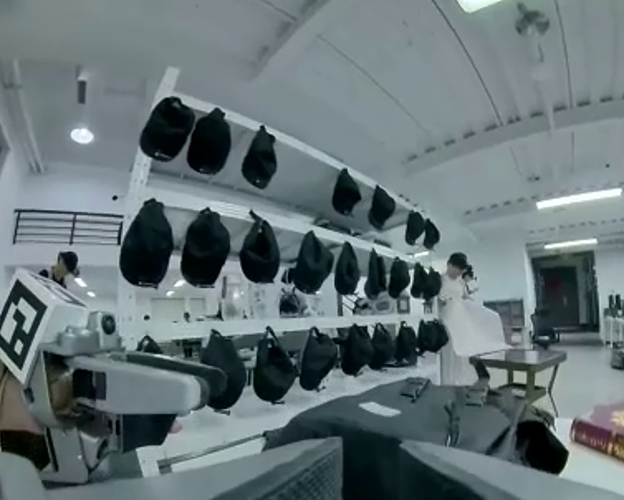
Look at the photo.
am i right that point (x=588, y=230) is further from camera than point (x=371, y=307)
Answer yes or no.
yes
Let me know the depth of point (x=520, y=295). Measure in metres. Reply in plain English.
The distance from the camera to point (x=520, y=295) is 3.71 m.
What distance separates point (x=340, y=110) from the camera in metres? Reply in plain English.
The z-distance from the camera to point (x=340, y=110) is 2.32 m.
